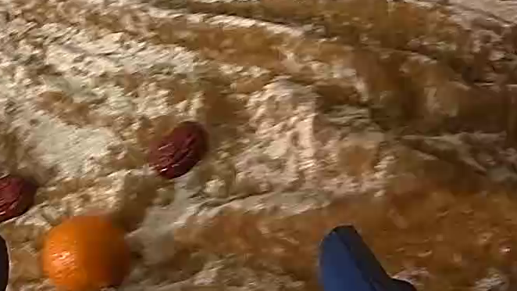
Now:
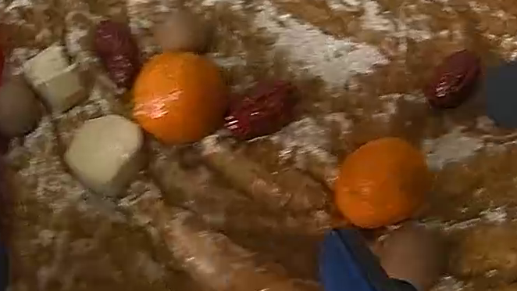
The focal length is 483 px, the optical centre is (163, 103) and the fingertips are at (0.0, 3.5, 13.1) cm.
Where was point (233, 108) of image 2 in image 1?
out of view
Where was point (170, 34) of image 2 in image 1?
out of view
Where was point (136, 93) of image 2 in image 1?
out of view
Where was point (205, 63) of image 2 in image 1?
out of view
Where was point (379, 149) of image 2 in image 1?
[72, 226]
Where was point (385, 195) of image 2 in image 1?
[72, 267]
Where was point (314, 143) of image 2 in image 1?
[48, 222]
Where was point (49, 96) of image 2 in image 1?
out of view
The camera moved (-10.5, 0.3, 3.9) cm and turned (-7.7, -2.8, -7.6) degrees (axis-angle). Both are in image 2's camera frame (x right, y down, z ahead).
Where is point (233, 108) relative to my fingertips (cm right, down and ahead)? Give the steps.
Same point in image 1: out of view, so can't triangulate
Depth ~ 18.2 cm
Right of the camera = (x - centre x) * depth / focal length = (233 - 163) * 18.2 / 483 = 2.6 cm
Down from the camera = (y - centre y) * depth / focal length = (108 - 103) * 18.2 / 483 = 0.2 cm
From the fingertips = (right, down, depth) - fingertips = (2.6, 0.2, 18.2) - (0.0, 3.5, 13.1) = (2.6, -3.3, 5.1) cm
Would closing now pinch that exact spot? no
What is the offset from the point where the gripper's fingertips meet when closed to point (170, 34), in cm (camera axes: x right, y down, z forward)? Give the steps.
Same point in image 1: out of view, so can't triangulate
Depth ~ 19.6 cm
Right of the camera = (x - centre x) * depth / focal length = (170 - 163) * 19.6 / 483 = 0.3 cm
Down from the camera = (y - centre y) * depth / focal length = (34 - 103) * 19.6 / 483 = -2.8 cm
From the fingertips = (right, down, depth) - fingertips = (0.3, -2.8, 19.6) - (0.0, 3.5, 13.1) = (0.3, -6.3, 6.5) cm
Would closing now pinch that exact spot? no
